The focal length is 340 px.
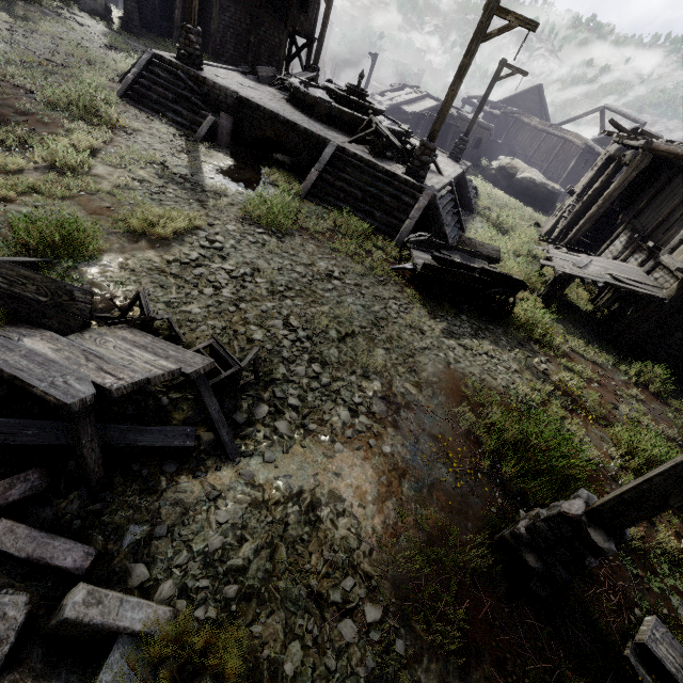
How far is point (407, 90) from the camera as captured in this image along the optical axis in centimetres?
3262

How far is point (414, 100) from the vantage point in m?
30.5

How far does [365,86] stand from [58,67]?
28.7 meters

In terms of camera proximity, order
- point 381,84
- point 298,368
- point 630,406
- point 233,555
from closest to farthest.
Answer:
point 233,555 → point 298,368 → point 630,406 → point 381,84

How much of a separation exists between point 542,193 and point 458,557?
97.1ft

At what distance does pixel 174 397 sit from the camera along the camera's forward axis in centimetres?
440

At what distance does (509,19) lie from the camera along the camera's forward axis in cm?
927

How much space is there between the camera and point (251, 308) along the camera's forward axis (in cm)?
630

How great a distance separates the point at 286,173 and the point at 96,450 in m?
11.1

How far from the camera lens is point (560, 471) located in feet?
17.4

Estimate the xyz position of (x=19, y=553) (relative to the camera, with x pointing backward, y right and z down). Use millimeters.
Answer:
(-2709, -2552, 1680)

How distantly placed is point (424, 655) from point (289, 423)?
2.85 meters

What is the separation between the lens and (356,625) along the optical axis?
3.33 metres

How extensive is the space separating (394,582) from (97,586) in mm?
2795

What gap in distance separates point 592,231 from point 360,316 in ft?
52.7

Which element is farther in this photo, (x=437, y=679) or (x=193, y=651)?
(x=437, y=679)

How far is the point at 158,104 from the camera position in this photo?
41.1 ft

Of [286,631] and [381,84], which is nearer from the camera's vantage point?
[286,631]

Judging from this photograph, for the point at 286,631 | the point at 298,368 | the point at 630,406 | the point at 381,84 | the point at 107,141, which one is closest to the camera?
the point at 286,631

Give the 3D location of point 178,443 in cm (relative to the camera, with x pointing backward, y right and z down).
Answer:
(-380, -181, 113)

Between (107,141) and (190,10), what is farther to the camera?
(190,10)

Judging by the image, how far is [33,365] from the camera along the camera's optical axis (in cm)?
335

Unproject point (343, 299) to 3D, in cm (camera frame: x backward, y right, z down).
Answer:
(-761, 4, -94)
